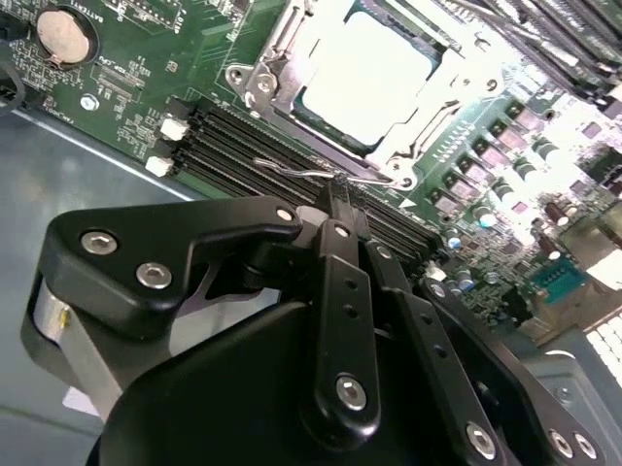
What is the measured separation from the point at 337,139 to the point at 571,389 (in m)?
0.16

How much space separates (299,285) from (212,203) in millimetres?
34

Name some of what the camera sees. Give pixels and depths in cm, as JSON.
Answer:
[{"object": "socket", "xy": [355, 83], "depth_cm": 15.8}]

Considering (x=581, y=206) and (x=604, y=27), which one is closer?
(x=604, y=27)

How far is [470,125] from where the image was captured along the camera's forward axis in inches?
6.83

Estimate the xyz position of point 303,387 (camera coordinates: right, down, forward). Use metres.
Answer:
(-0.001, 0.027, 0.065)

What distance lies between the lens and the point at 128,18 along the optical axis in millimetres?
154

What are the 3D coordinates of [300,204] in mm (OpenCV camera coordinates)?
(-4, -14, 198)

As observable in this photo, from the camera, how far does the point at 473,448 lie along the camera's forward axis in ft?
0.20

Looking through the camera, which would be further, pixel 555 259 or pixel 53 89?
pixel 555 259

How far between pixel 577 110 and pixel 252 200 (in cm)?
15.3

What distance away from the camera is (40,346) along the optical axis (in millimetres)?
78

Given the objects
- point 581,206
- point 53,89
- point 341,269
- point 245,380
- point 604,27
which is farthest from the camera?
point 581,206

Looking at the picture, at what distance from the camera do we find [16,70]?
165mm

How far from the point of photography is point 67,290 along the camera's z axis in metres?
0.07

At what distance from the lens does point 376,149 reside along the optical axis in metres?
0.17

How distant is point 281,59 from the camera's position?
0.16m

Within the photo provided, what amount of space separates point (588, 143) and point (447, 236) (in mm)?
76
